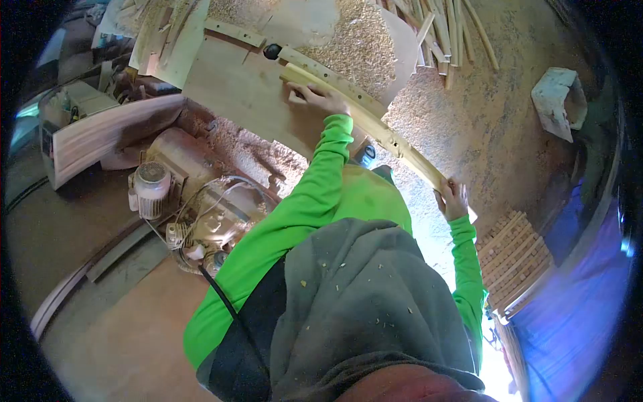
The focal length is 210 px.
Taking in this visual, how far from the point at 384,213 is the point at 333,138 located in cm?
18.6

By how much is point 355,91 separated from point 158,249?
1141 mm

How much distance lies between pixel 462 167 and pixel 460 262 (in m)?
1.121

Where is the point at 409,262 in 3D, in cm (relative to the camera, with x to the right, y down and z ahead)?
(10.5, 7.0, 22.1)

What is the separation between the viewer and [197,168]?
904 mm

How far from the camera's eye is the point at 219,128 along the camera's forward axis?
1311 millimetres

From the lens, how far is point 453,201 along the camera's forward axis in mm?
447

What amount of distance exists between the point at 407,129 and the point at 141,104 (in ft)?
5.640

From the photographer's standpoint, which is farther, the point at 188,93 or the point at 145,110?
the point at 145,110

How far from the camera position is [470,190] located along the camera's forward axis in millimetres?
1289

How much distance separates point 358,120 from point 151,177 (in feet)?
2.817

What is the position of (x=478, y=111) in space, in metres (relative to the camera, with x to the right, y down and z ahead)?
(1.084, -0.626, 0.993)

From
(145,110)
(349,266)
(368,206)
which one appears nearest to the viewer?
(349,266)

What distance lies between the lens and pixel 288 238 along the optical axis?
0.285 meters

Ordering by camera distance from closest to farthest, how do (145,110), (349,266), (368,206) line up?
1. (349,266)
2. (368,206)
3. (145,110)

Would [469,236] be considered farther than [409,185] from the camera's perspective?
No

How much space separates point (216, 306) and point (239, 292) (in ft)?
0.101

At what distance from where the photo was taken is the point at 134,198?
68.5 centimetres

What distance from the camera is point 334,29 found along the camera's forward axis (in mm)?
350

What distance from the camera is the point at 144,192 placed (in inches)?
25.97

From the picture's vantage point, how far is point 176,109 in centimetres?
112.5

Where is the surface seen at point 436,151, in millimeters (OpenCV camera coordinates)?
(784, -350, 1203)
